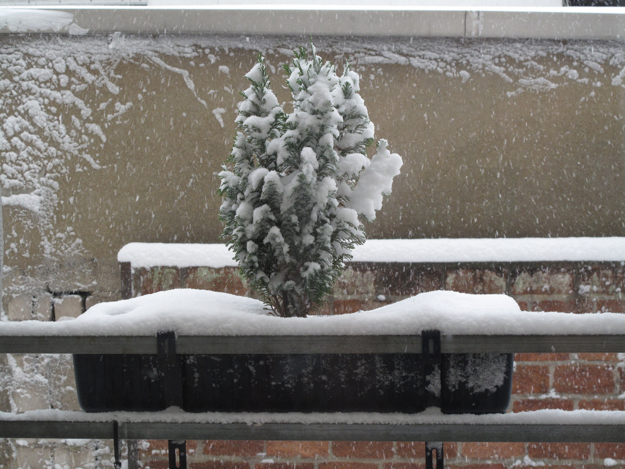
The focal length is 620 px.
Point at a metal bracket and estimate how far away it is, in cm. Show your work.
Pixel: (170, 368)
Edges: (164, 332), (175, 405)
Span in pixels = √((175 - 164)² + (405 - 332)²) = 74 px
Physical span ≈ 13.3 cm
Distance = focal length · physical span / span in pixels = 620 · 13.3 / 74 = 111.4 cm
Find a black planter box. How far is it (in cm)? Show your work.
Pixel: (295, 381)
Edges: (77, 381), (511, 384)
Span in pixels = √((511 - 77)² + (384 - 381)²) = 434 px
Physical span ≈ 78.6 cm
Distance = focal length · physical span / span in pixels = 620 · 78.6 / 434 = 112.3 cm
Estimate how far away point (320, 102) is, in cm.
114.8
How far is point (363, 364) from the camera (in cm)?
112.8
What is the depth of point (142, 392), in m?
1.14
